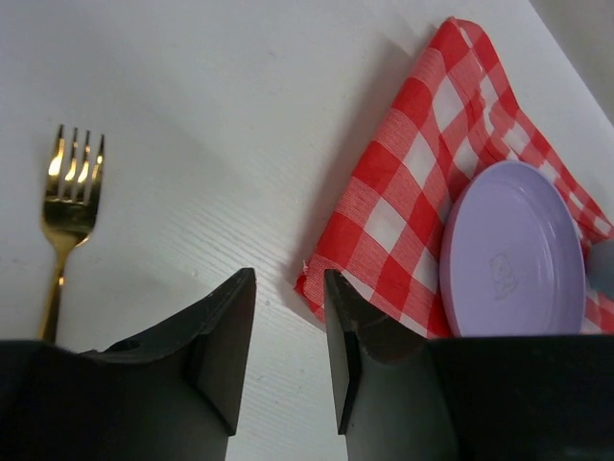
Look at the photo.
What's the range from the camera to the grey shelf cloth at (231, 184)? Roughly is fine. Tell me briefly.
I can't spot any grey shelf cloth.
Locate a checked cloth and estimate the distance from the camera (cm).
(403, 192), 26 centimetres
